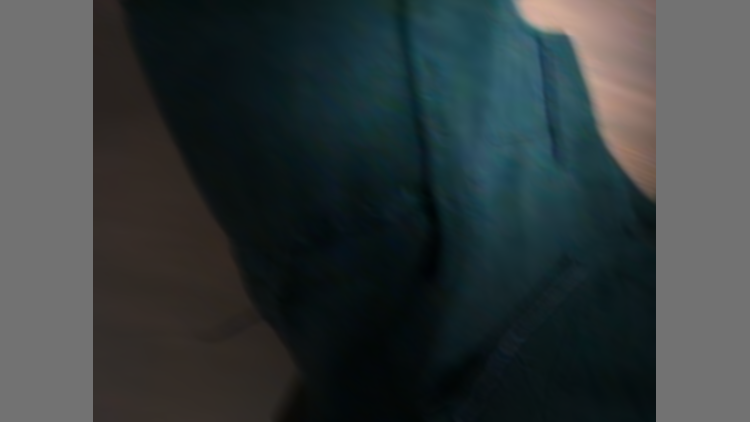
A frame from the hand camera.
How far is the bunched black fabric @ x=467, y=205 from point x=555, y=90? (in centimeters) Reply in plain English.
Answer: The real-world distance between the bunched black fabric @ x=467, y=205 and point x=555, y=90 is approximately 8.4 centimetres.
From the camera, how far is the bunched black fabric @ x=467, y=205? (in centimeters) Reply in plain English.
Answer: The bunched black fabric @ x=467, y=205 lies at roughly 23.4 centimetres from the camera.
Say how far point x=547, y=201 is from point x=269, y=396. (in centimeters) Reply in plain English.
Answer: The segment joining point x=547, y=201 and point x=269, y=396 has a length of 17.0 centimetres.
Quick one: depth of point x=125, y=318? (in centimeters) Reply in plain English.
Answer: The depth of point x=125, y=318 is 19.7 centimetres.
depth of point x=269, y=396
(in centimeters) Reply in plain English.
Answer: From the lens, point x=269, y=396 is about 20.6 centimetres away.
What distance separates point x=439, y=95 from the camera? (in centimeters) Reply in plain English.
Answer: From the viewpoint of this photo, point x=439, y=95 is 24.1 centimetres away.
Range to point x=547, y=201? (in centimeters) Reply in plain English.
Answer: Point x=547, y=201 lies at roughly 24.8 centimetres from the camera.
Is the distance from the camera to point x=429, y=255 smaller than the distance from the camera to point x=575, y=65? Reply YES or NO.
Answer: YES.
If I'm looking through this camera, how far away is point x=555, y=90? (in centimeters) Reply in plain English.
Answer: As far as I can tell, point x=555, y=90 is 25.5 centimetres from the camera.
